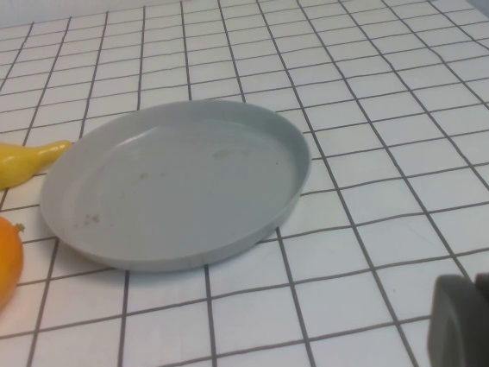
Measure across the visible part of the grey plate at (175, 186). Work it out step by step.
Real size ≈ 19.3 cm
Opposite edges: (43, 216), (309, 156)
Apparent size = √((309 − 43)² + (216 − 156)²) = 273 px
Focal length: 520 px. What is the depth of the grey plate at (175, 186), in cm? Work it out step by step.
Depth = focal length × real size / apparent size = 520 × 19.3 / 273 = 36.8 cm
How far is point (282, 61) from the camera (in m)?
0.580
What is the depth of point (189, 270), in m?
0.334
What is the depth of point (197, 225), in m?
0.361
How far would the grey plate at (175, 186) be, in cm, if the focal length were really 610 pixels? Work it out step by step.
Depth = focal length × real size / apparent size = 610 × 19.3 / 273 = 43.1 cm
